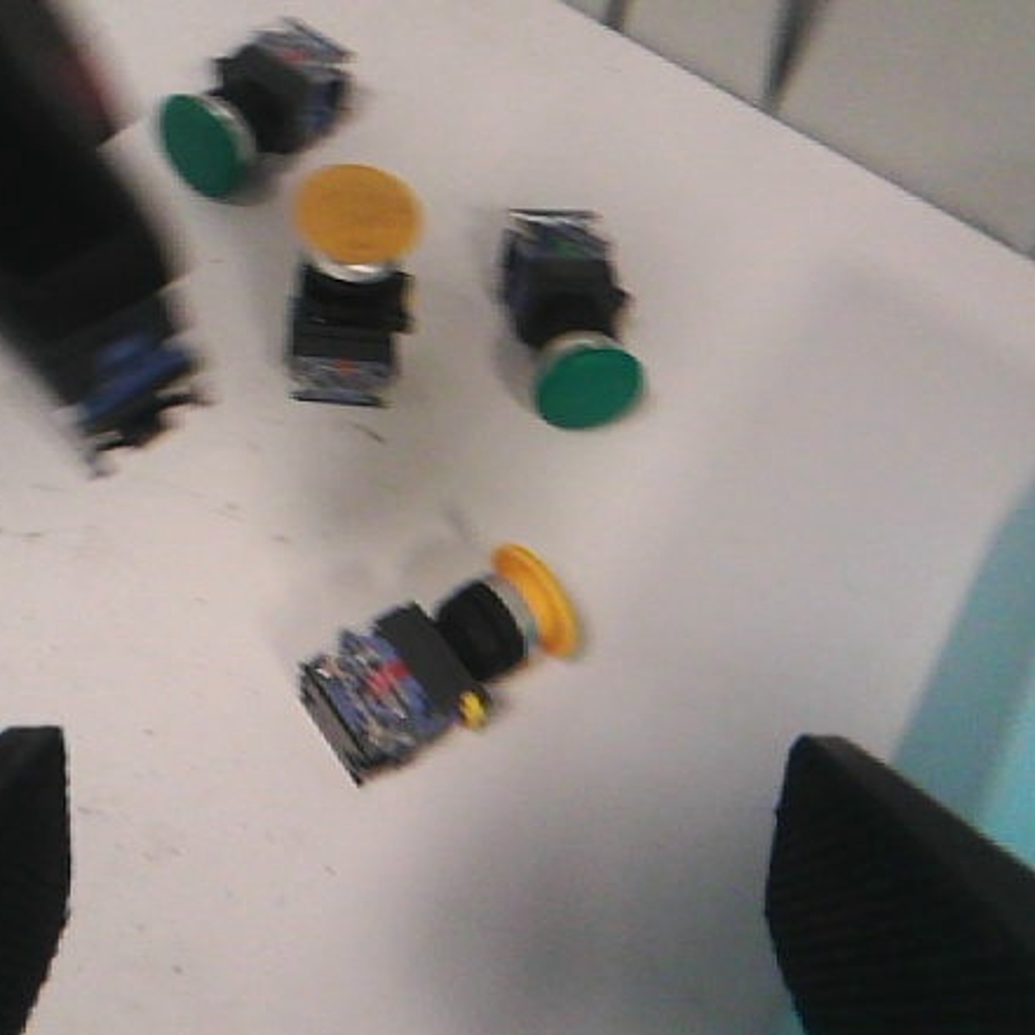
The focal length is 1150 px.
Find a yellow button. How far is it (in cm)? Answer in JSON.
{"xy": [357, 212], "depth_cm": 34.6}
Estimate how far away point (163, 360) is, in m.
0.21
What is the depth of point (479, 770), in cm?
34.7
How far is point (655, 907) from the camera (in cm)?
33.6
